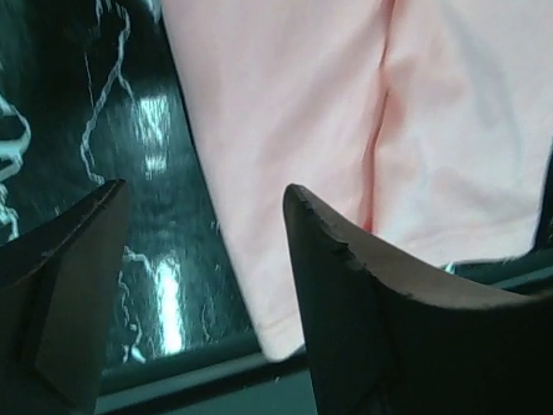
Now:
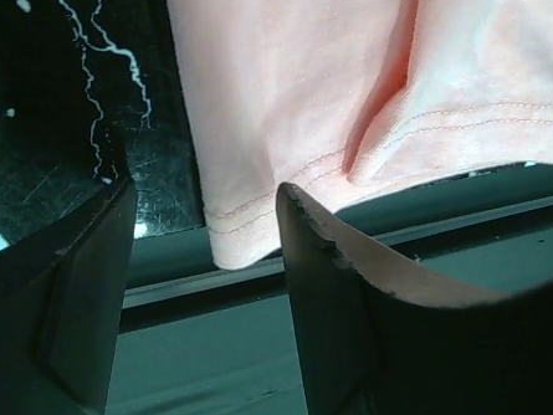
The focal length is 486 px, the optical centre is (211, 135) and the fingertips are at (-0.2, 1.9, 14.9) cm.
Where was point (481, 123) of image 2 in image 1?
[437, 242]
